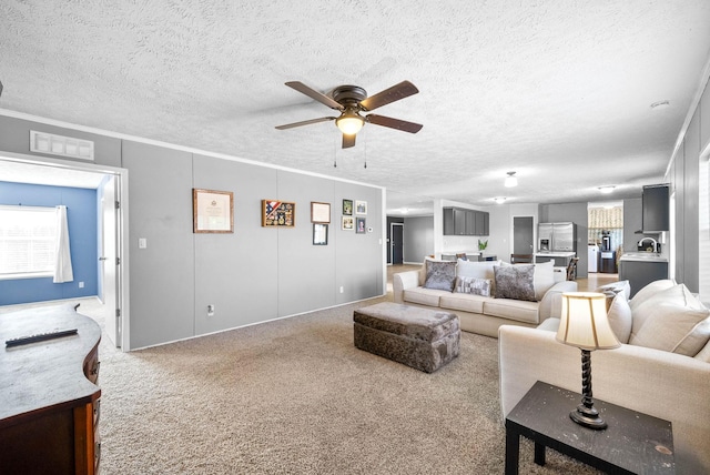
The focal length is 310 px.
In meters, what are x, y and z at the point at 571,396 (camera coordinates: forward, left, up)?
(1.56, -1.09, -0.80)

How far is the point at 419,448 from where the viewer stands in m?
1.82

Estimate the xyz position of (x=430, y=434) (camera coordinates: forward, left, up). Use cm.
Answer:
(195, -48, -124)

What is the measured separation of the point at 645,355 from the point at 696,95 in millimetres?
2271

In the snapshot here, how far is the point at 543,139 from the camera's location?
3.50 metres

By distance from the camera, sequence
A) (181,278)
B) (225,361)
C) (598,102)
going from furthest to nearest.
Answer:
(181,278) > (225,361) > (598,102)

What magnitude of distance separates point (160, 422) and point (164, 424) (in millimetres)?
54

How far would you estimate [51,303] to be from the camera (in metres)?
5.73

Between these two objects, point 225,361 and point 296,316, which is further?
point 296,316

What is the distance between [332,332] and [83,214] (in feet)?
18.9

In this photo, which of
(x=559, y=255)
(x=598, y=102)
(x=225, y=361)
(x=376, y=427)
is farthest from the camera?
(x=559, y=255)

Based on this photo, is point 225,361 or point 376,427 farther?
point 225,361

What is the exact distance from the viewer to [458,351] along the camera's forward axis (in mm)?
3186

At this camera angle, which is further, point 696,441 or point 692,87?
point 692,87

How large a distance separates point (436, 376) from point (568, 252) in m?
8.52

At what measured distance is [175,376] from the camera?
2789 millimetres

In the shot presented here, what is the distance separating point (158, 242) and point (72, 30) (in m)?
2.40

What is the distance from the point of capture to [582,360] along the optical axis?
1.40m

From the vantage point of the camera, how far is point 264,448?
6.03ft

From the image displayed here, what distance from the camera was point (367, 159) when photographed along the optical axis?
435cm

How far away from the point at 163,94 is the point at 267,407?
2.52 m

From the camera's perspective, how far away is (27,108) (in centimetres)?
265

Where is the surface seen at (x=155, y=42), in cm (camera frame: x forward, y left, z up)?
(178, 114, 112)
